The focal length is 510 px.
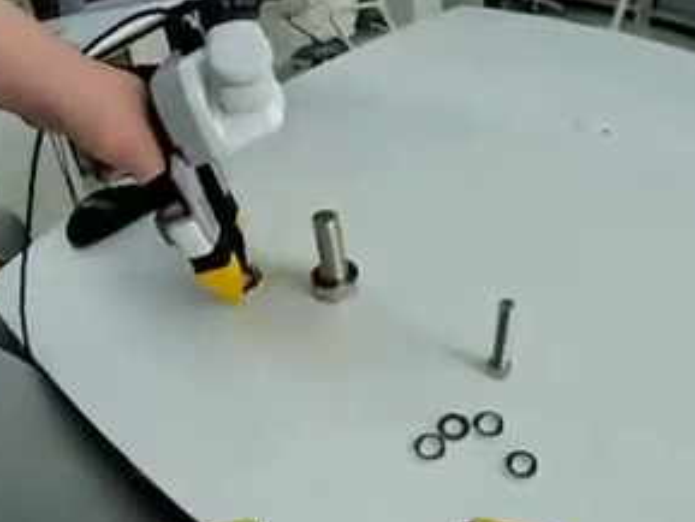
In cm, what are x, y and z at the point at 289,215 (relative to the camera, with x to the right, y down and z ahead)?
(-5.5, -4.4, 48.2)

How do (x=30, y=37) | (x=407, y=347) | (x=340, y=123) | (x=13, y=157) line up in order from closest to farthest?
(x=30, y=37) < (x=407, y=347) < (x=340, y=123) < (x=13, y=157)

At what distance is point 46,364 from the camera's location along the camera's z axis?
369mm

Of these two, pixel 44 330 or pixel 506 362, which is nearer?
pixel 506 362

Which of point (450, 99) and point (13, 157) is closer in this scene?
point (450, 99)

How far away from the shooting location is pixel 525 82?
688 mm

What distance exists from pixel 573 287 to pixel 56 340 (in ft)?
1.420

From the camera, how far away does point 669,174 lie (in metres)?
0.472

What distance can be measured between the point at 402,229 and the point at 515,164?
16.4cm

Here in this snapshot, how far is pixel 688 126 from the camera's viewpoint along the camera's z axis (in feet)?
1.845

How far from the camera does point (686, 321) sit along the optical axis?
0.320 metres

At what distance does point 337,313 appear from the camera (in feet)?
1.224

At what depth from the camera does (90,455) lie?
0.301 metres

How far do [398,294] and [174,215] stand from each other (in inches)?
6.78

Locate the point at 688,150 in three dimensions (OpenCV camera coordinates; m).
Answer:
(0.420, -0.146, 0.513)

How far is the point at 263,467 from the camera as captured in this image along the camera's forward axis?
11.02 inches

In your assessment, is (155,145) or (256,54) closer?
(256,54)

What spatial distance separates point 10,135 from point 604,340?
2.023 metres

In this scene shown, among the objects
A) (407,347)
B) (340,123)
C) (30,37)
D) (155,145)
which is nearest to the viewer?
(30,37)

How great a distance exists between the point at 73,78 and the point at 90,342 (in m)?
0.224

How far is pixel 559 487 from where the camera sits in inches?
9.64

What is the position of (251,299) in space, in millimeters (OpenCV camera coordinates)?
(-76, 30, 396)

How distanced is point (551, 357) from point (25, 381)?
1.320 feet
